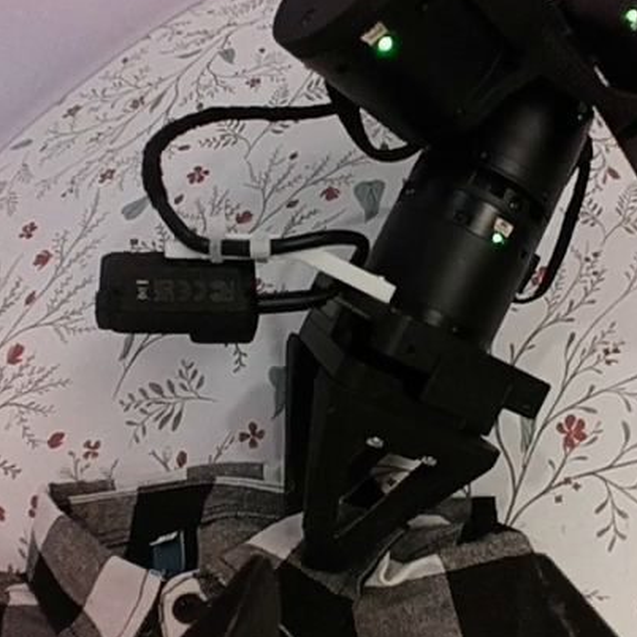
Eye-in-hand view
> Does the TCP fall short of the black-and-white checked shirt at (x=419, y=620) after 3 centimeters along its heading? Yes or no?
yes
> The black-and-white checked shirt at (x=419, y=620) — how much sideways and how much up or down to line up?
right 0.8 centimeters / down 9.9 centimeters
